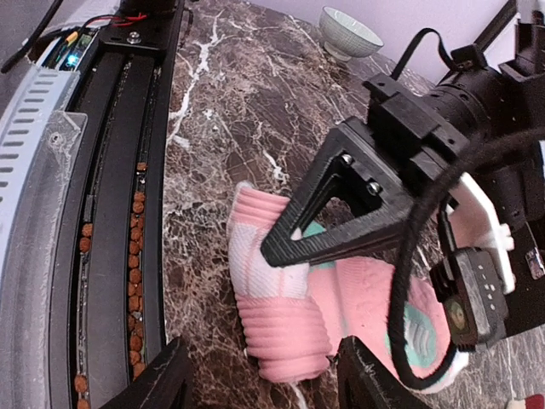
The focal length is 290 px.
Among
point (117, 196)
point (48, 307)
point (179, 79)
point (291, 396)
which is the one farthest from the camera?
point (179, 79)

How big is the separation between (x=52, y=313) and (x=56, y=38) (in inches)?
10.36

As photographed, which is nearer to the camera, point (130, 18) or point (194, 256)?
point (194, 256)

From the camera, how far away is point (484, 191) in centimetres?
16.5

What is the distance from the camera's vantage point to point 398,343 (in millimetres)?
99

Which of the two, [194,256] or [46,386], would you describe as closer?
[46,386]

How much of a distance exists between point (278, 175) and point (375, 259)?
3.78 inches

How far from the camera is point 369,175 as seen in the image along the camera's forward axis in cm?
13.8

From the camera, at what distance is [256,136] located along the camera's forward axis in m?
0.234

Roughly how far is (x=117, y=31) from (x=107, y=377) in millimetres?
291

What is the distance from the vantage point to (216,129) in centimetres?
22.0

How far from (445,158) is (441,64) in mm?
782

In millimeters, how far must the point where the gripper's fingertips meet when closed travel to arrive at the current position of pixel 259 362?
44

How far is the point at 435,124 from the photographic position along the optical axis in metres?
0.115

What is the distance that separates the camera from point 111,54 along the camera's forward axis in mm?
222

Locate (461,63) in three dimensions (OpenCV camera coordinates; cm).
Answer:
(14.9, -10.7, 16.9)

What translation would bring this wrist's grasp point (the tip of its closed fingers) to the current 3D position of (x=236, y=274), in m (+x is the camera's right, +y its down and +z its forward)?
(-0.015, -0.017, 0.050)

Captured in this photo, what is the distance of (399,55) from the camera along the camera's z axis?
2.053 ft

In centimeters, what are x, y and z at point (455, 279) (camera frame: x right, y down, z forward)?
(9.3, 3.6, 11.9)

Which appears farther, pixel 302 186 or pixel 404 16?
pixel 404 16

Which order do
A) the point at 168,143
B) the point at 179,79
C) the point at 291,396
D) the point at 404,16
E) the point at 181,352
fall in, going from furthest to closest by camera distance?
1. the point at 404,16
2. the point at 179,79
3. the point at 168,143
4. the point at 291,396
5. the point at 181,352

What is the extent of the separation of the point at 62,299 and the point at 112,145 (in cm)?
10.5

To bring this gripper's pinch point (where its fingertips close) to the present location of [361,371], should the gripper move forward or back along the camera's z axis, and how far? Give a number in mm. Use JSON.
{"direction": "back", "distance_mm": 24}

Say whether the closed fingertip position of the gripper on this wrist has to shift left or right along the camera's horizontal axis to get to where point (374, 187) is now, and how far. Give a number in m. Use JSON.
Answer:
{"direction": "right", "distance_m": 0.054}

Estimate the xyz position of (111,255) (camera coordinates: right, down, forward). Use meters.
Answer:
(-0.081, 0.027, 0.140)

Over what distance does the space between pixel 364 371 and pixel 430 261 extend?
21.3 cm

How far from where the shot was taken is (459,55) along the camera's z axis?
16.9 cm
